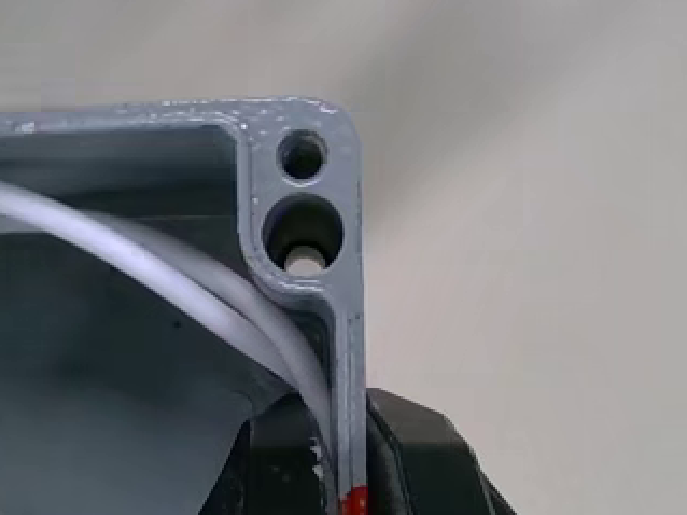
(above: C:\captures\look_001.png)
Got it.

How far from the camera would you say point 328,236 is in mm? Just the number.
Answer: 84
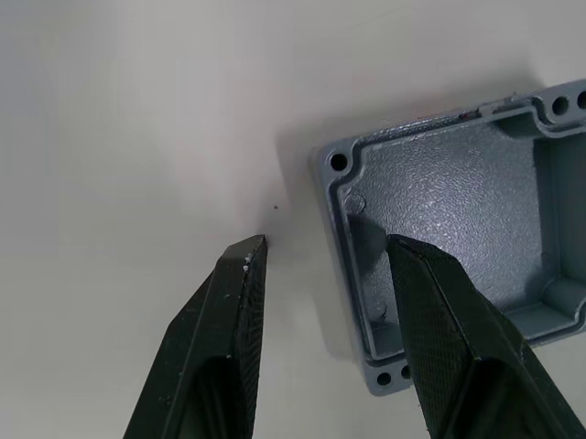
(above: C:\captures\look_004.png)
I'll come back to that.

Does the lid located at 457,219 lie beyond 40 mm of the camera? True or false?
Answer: True
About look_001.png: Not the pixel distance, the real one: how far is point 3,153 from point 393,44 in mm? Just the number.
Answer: 94
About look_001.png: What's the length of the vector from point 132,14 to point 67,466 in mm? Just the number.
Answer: 93
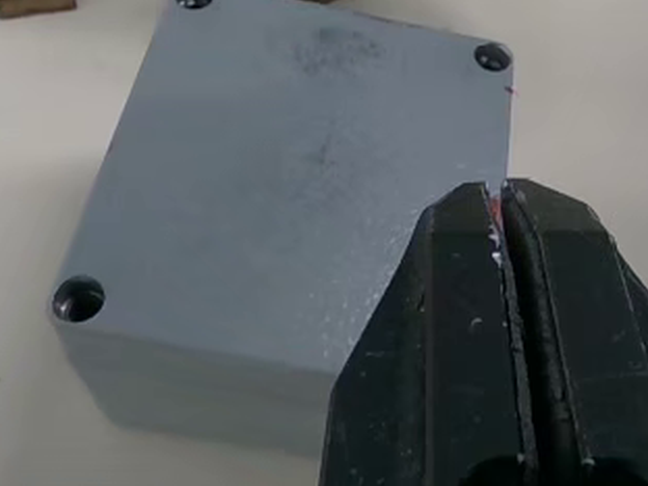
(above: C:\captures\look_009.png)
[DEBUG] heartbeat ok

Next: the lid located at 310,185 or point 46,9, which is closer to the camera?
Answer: lid located at 310,185
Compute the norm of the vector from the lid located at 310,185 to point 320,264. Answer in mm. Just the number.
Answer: 15
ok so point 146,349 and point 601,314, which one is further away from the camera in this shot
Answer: point 146,349
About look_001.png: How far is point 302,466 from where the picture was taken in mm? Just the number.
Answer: 75
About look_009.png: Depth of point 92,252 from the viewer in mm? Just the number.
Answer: 133
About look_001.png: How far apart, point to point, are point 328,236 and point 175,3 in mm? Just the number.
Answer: 100
